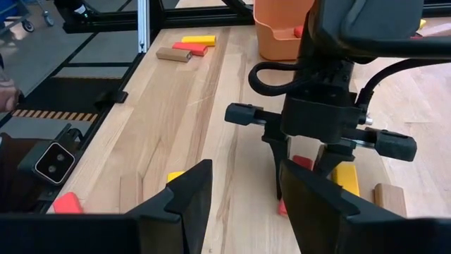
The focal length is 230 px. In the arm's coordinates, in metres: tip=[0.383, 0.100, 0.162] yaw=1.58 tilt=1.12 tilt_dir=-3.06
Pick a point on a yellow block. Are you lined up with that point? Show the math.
Yellow block: at (345, 179)
Going straight down, the gripper lands: below the picture
Error right in the picture ≈ 0.102 m
Error up in the picture ≈ 0.073 m
Picture right, in the arm's axes = (cos(yaw), sin(yaw)) = (cos(1.58), sin(1.58)) = (-0.009, 1.000)
Picture up, in the arm's axes = (-sin(yaw), cos(yaw)) = (-1.000, -0.009)
Move = error right × picture right + error up × picture up = 0.102 × (-0.009, 1.000) + 0.073 × (-1.000, -0.009) = (-0.074, 0.101) m
Goal = tip + move = (0.383, 0.100) + (-0.074, 0.101) = (0.309, 0.201) m
Distance to move = √((-0.074)² + 0.101²) = 0.125 m
Lined up (within 0.02 m)? 0.125 ≥ 0.02, so no
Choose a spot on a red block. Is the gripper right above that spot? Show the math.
Red block: at (198, 49)
Going straight down, the gripper lands: below the picture
Error right in the picture ≈ -0.091 m
Error up in the picture ≈ 0.389 m
Picture right, in the arm's axes = (cos(yaw), sin(yaw)) = (cos(1.58), sin(1.58)) = (-0.009, 1.000)
Picture up, in the arm's axes = (-sin(yaw), cos(yaw)) = (-1.000, -0.009)
Move = error right × picture right + error up × picture up = -0.091 × (-0.009, 1.000) + 0.389 × (-1.000, -0.009) = (-0.388, -0.095) m
Goal = tip + move = (0.383, 0.100) + (-0.388, -0.095) = (-0.005, 0.005) m
Distance to move = √((-0.388)² + (-0.095)²) = 0.399 m
Lined up (within 0.02 m)? 0.399 ≥ 0.02, so no
